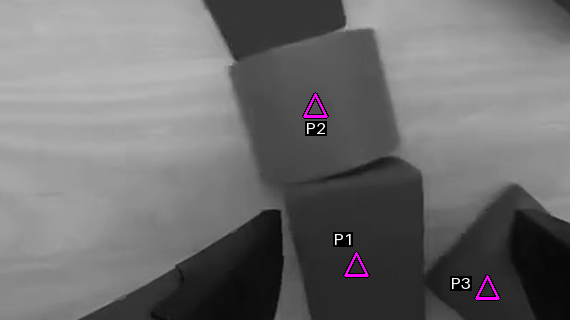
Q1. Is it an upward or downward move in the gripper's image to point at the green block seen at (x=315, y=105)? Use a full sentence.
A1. For the jaws to point directly at the green block seen at (x=315, y=105), the camera frame direction is up.

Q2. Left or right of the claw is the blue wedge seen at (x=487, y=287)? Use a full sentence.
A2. To center on the blue wedge seen at (x=487, y=287), the arm must translate right.

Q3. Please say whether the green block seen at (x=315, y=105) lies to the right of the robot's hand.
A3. Nope.

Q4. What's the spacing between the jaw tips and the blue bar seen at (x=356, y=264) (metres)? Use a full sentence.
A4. The straight-line distance between the gripper tips and the blue bar seen at (x=356, y=264) is 0.012 m.

